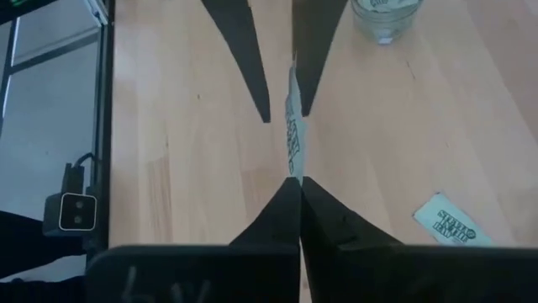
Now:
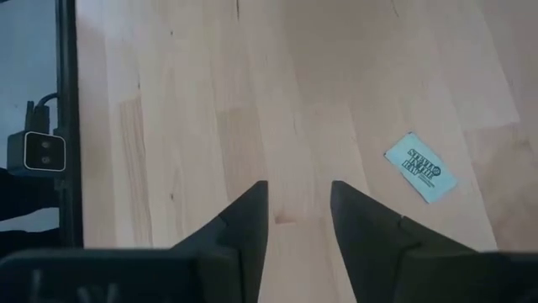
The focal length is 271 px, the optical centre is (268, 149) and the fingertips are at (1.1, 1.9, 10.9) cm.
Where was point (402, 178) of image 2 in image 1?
[435, 241]
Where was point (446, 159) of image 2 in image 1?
[480, 222]
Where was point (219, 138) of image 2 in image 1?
[244, 197]
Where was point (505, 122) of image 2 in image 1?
out of view
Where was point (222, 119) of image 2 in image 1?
[247, 179]
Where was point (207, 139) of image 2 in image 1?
[232, 198]
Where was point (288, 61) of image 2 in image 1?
[310, 124]
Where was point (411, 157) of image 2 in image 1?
[442, 219]
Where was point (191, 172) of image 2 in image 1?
[216, 232]
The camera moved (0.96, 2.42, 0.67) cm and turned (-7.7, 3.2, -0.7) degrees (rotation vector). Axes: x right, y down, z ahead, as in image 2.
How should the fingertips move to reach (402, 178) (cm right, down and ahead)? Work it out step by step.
Match in image 1: (435, 241)
Lens distortion: small
With the camera's turn undone = (435, 241) rotated by (7.7, -3.2, 0.7) degrees = (409, 202)
Shift in y = 202 − 178 = 24 px
Pixels from centre = 202 − 149 = 53 px
Depth = (focal length × move down − pixels from centre × move ahead) ÷ shift = (271 × 2.42 − 53 × 0.67) ÷ 24 = (655.82 − 35.51) ÷ 24 = 620.31 ÷ 24 = 25.8 cm
Right of the camera = (x − centre x) × depth ÷ focal length = (402 − 268) × 25.8 ÷ 271 = 12.8 cm
Down from the camera = (y − centre y) × depth ÷ focal length = (178 − 149) × 25.8 ÷ 271 = 2.8 cm
From the fingertips = (right, down, depth) − fingertips = (12.8, 2.8, 25.8) − (1.1, 1.9, 10.9) = (11.7, 0.9, 14.9) cm
Would closing now pinch that exact spot? no
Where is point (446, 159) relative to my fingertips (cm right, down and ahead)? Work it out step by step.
Match in image 1: (480, 222)
Lens distortion: small
With the camera's turn undone = (480, 222) rotated by (7.7, -3.2, 0.7) degrees = (451, 184)
Shift in y = 184 − 159 = 25 px
Pixels from centre = 184 − 149 = 35 px
Depth = (focal length × move down − pixels from centre × move ahead) ÷ shift = (271 × 2.42 − 35 × 0.67) ÷ 25 = (655.82 − 23.45) ÷ 25 = 632.37 ÷ 25 = 25.3 cm
Right of the camera ≈ 16.9 cm
Down from the camera ≈ 0.9 cm
From the fingertips = (right, down, depth) − fingertips = (16.9, 0.9, 25.3) − (1.1, 1.9, 10.9) = (15.8, -1.0, 14.4) cm
Would closing now pinch that exact spot? no
